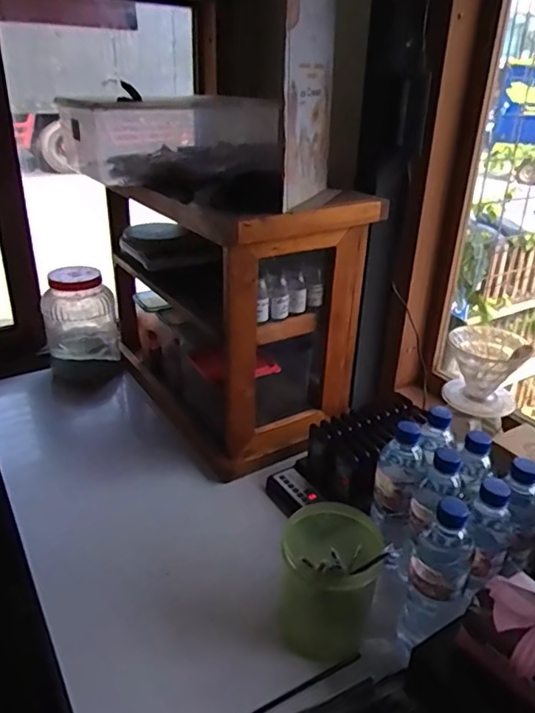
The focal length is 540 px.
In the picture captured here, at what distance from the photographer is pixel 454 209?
95.0cm

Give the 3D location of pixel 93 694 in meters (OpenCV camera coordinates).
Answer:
(-0.200, 0.389, 0.634)

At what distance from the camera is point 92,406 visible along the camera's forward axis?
1173mm

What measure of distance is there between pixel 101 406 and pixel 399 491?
2.323 feet

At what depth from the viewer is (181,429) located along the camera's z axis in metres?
1.144

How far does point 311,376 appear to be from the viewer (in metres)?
1.042

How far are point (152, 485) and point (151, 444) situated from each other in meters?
0.132

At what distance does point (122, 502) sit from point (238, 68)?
956mm

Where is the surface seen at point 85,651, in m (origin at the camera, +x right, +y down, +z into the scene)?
(-0.223, 0.363, 0.679)

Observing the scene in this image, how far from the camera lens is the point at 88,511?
0.885 metres

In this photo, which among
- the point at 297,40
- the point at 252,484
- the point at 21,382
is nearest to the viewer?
the point at 297,40

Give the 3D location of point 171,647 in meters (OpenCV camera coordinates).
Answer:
(-0.119, 0.360, 0.681)

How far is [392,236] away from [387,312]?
165 mm

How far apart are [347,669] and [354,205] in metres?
0.635

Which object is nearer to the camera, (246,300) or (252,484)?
(246,300)

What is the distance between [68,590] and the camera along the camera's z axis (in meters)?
0.750

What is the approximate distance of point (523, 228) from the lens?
216.0cm

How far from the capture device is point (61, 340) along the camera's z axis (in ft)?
3.853

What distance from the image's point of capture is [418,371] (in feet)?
3.663

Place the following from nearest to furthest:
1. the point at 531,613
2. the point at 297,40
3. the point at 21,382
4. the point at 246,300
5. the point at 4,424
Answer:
the point at 531,613 → the point at 297,40 → the point at 246,300 → the point at 4,424 → the point at 21,382

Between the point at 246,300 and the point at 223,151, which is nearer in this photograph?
the point at 246,300

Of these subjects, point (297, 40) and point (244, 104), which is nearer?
point (297, 40)

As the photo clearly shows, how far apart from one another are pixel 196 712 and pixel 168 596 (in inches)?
6.32
